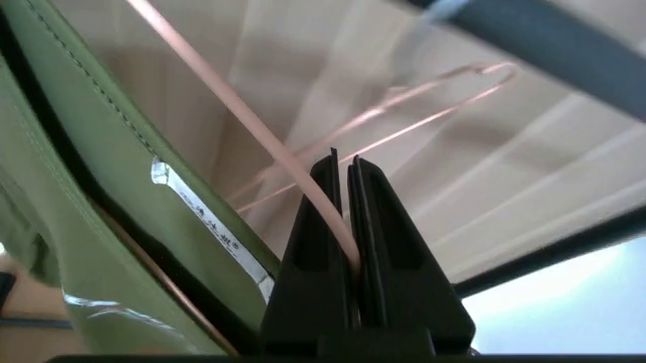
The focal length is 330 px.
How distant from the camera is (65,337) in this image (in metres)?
0.829

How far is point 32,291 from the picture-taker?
83.7 centimetres
